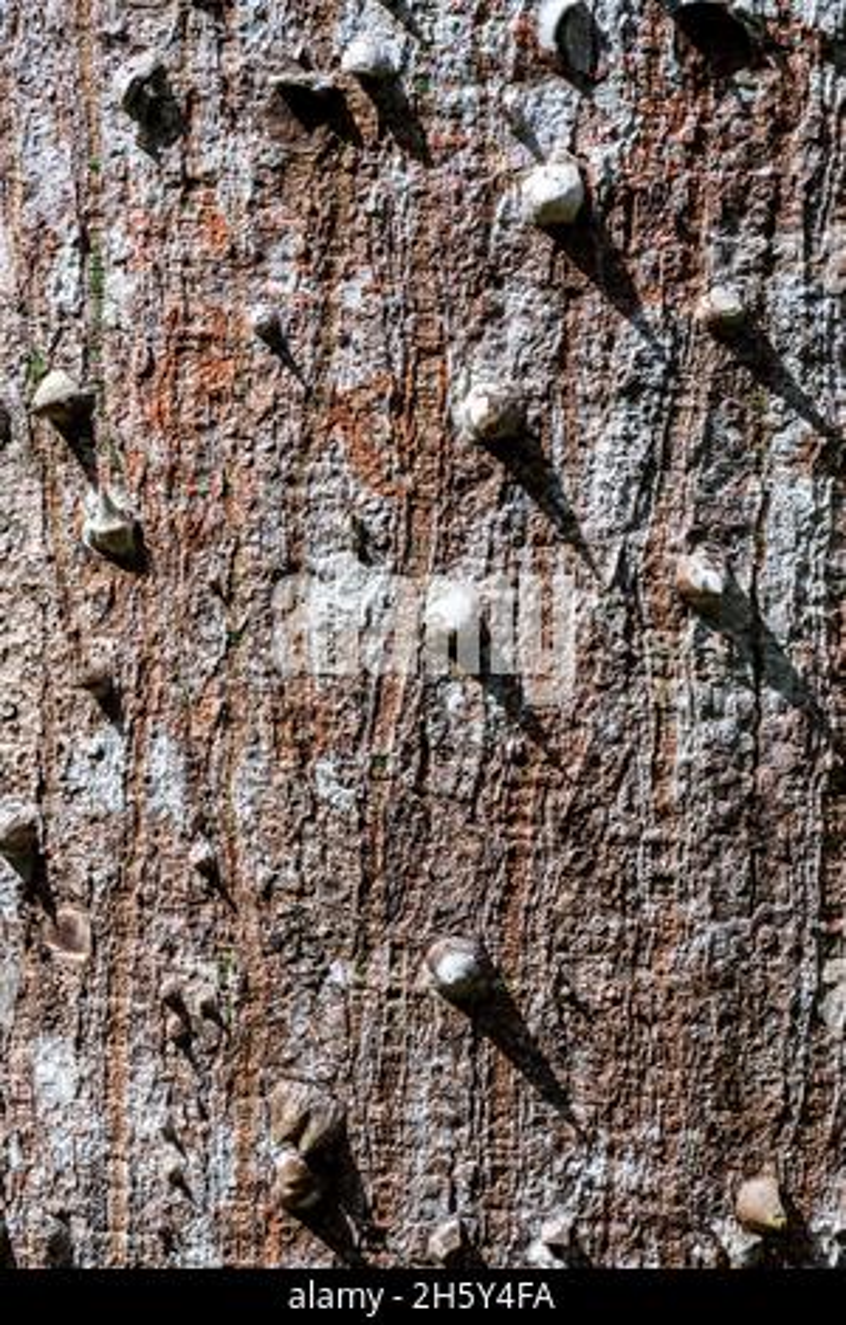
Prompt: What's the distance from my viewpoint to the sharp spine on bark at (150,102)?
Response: About 0.768 metres.

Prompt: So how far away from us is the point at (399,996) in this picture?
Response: About 0.773 metres.

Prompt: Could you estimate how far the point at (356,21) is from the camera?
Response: About 0.758 metres.

